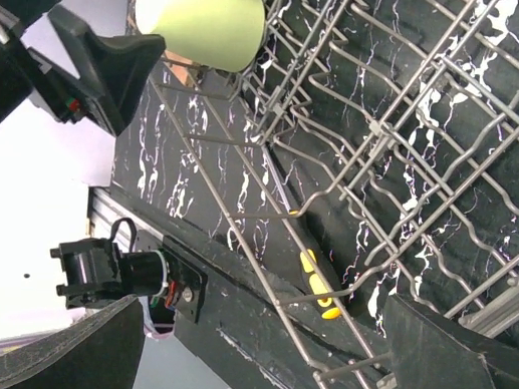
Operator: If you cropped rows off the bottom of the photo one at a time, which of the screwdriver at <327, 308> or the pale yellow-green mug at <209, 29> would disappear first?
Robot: The screwdriver.
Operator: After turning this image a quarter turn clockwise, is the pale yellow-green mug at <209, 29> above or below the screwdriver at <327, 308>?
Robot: Above.
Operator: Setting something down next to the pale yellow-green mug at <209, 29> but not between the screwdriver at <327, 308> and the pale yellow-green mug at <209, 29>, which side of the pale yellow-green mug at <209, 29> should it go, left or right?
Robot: Left.
